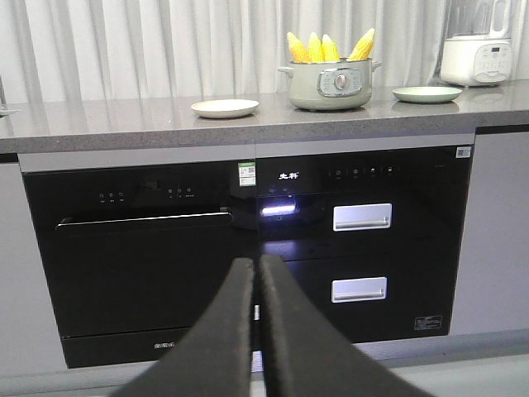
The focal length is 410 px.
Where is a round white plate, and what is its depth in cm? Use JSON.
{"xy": [221, 111], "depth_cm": 108.9}
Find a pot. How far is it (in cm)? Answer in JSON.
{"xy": [326, 86], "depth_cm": 109.0}
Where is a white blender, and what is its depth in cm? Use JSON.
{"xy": [476, 49], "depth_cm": 141.7}
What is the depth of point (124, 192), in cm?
105.7
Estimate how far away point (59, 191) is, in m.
1.035
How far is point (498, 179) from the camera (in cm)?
112.4
